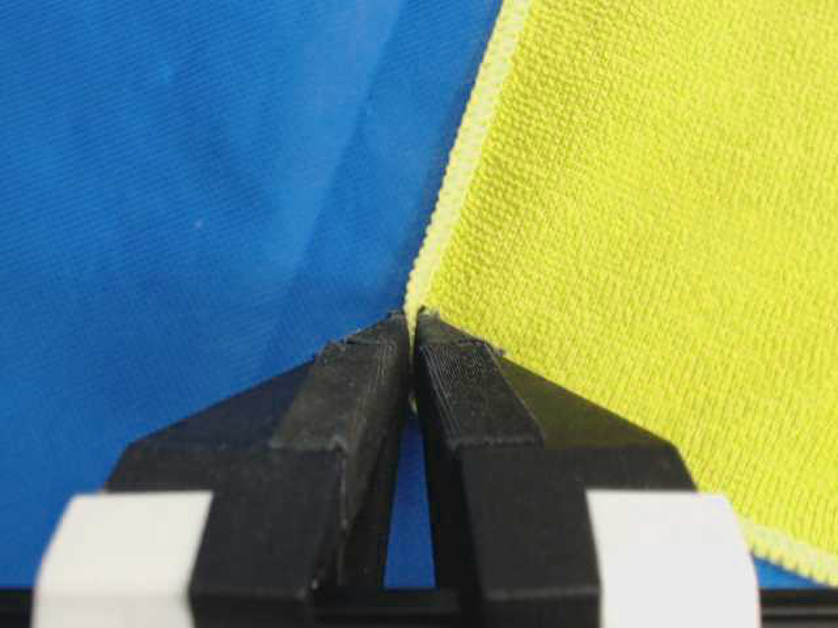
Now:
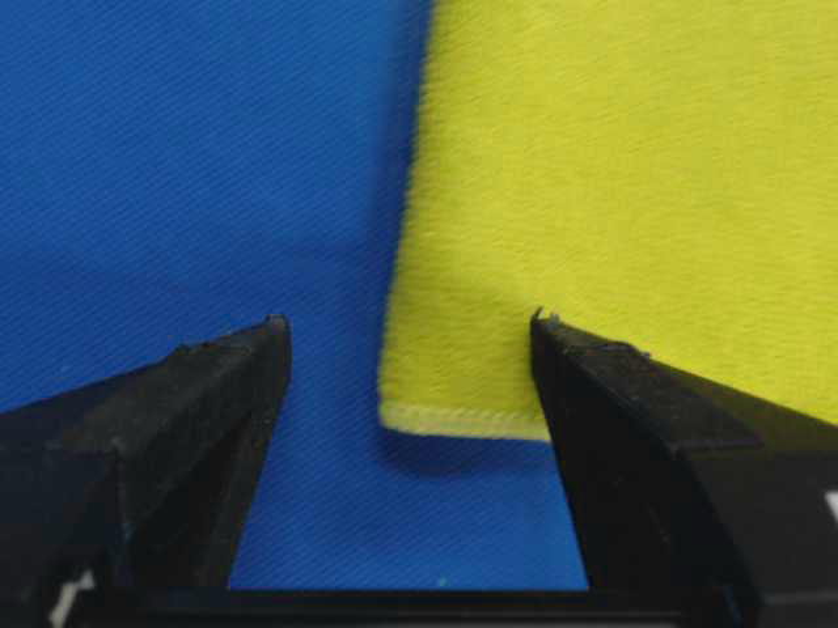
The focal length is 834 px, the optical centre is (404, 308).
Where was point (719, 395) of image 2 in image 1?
on the gripper
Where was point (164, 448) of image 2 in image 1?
on the gripper
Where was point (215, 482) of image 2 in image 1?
on the gripper
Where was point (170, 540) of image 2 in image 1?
on the gripper
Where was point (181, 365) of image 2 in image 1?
on the gripper
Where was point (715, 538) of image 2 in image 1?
on the gripper
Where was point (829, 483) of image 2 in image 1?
on the gripper
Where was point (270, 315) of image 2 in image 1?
moved
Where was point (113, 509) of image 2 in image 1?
on the gripper
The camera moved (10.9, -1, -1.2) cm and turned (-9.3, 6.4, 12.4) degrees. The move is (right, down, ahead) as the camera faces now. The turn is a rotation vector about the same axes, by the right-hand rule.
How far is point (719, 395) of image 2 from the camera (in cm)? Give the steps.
In image 1: it moves with the camera, so can't triangulate
Depth: about 11.2 cm
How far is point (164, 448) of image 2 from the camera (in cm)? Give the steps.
In image 1: it moves with the camera, so can't triangulate
Depth: about 10.3 cm
